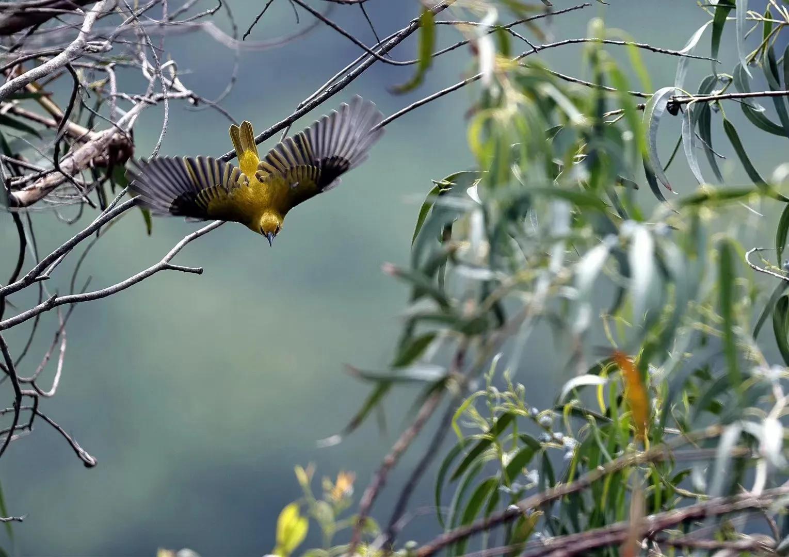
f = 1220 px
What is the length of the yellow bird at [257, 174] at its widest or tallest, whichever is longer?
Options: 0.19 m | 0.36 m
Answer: 0.36 m
